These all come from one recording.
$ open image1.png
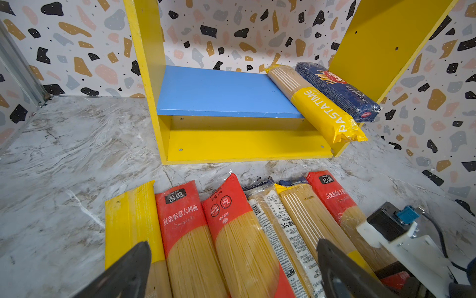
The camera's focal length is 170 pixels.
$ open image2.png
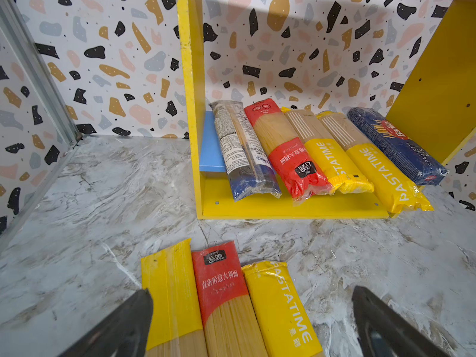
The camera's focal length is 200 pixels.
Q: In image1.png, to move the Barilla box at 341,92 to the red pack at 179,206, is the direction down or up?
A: down
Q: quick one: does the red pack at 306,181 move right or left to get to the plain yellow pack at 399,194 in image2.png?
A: right
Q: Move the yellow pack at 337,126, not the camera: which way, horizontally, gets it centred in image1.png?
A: left
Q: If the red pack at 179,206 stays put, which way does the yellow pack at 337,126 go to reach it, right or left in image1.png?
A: left
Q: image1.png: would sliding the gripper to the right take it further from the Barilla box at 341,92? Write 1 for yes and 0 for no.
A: 0
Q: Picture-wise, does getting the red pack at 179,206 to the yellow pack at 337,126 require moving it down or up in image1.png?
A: up
